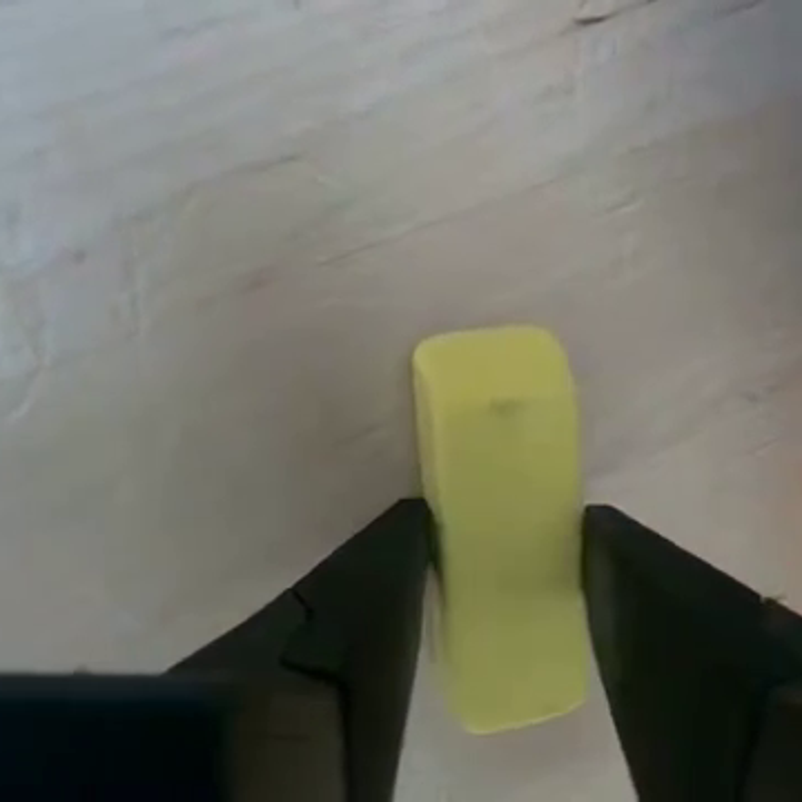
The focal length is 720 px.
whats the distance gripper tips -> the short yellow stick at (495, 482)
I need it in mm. About 17 mm from the short yellow stick at (495, 482).
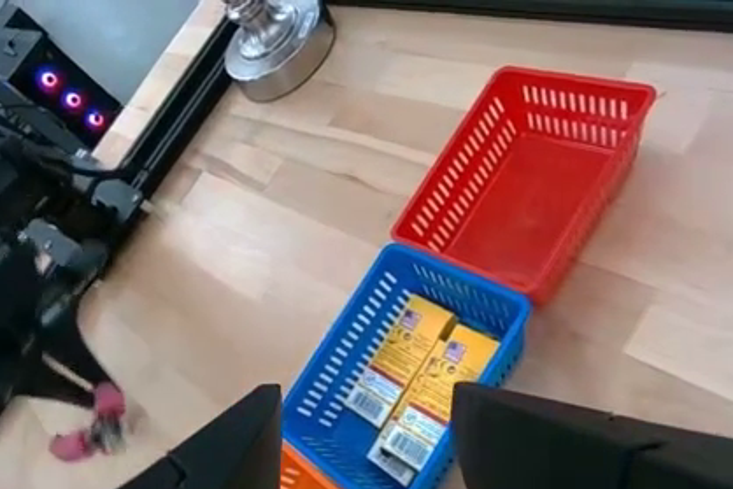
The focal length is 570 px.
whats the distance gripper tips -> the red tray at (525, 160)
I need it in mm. About 383 mm from the red tray at (525, 160).
